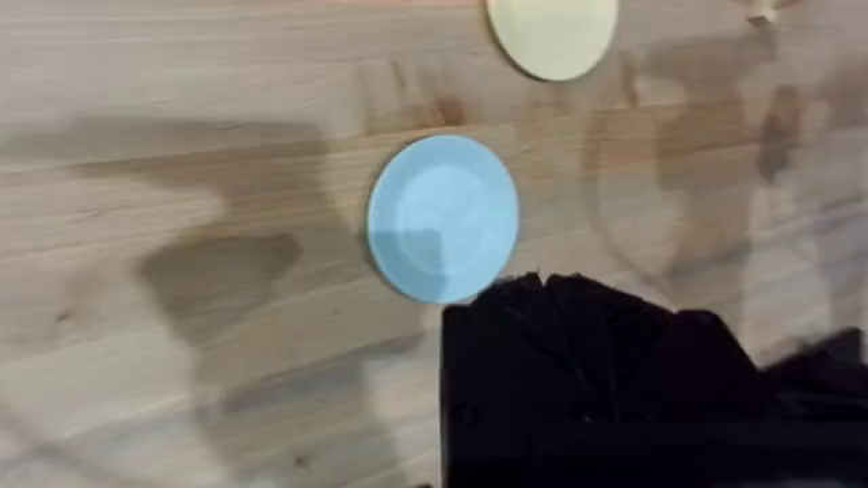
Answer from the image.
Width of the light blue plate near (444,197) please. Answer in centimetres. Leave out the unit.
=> 11.5
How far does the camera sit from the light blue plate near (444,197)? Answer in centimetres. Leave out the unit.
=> 34.2
